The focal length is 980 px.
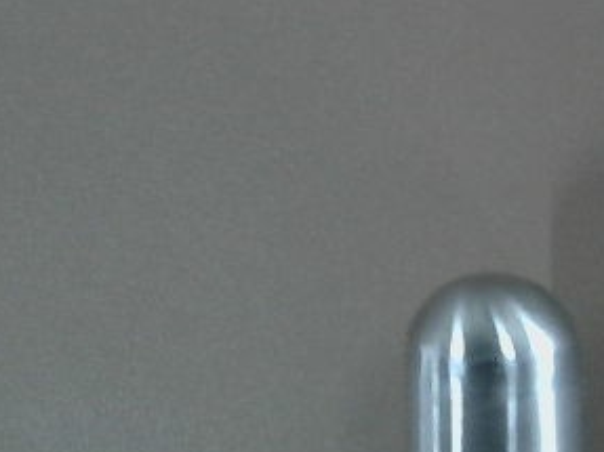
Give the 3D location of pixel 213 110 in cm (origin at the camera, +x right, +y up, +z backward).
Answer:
(-1.5, 2.0, -17.4)

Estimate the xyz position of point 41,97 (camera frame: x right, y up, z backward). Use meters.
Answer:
(-0.047, 0.024, -0.186)

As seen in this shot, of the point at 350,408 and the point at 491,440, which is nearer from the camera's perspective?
the point at 491,440

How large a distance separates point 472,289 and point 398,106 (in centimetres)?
3.3

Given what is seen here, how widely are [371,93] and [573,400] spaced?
60 mm

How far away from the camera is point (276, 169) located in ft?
0.562

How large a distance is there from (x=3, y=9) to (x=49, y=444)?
0.083 metres

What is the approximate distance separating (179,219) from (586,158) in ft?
0.239

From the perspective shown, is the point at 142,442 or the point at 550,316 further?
the point at 142,442

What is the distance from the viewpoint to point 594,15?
14.7cm

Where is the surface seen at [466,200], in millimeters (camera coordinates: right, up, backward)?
(27, 4, -160)

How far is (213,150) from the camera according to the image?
17.5cm

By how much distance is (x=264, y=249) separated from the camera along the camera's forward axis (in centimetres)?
17.5

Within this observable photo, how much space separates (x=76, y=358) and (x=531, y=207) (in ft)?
0.298

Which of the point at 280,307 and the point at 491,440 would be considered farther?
the point at 280,307

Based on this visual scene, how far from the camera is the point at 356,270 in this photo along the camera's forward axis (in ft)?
0.556

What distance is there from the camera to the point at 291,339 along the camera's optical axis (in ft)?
0.578

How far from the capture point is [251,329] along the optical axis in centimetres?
17.9

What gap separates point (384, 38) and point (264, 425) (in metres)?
0.073

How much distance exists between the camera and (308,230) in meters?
0.171

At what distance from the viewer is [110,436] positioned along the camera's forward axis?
0.193m
